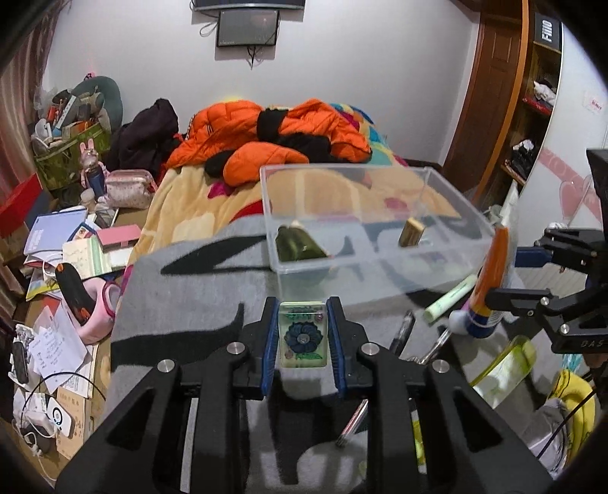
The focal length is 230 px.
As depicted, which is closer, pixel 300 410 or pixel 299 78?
pixel 300 410

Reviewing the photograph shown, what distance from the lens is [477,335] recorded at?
15.2 centimetres

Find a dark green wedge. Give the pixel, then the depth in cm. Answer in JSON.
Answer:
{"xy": [298, 243], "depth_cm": 21.3}

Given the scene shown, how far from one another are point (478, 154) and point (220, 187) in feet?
7.421

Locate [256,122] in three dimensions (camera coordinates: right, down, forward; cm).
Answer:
(-14.8, -38.0, 64.2)

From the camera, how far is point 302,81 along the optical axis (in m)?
1.433

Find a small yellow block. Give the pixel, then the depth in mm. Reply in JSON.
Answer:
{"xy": [410, 233], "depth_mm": 265}

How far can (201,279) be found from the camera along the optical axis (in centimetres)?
23.0

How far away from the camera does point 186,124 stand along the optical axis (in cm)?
142.7

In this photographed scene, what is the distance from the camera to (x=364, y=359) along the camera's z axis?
73mm

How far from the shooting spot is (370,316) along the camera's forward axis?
21.6cm

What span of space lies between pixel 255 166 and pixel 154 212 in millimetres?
350

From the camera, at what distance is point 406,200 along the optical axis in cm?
34.1

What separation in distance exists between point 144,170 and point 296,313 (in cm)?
83.1

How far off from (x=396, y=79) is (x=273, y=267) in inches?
84.16

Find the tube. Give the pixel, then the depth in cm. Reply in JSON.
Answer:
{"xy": [490, 281], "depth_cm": 13.2}

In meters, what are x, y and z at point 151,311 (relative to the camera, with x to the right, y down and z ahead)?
(-0.157, 0.067, 0.195)

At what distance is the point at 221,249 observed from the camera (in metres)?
0.264

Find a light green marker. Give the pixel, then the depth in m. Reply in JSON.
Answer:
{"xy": [450, 298], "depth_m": 0.216}

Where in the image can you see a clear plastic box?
(380,243)

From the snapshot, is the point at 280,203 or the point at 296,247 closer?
the point at 296,247

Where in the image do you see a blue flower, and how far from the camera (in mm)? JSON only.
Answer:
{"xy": [303, 334], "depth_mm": 116}

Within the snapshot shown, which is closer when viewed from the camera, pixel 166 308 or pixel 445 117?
pixel 166 308
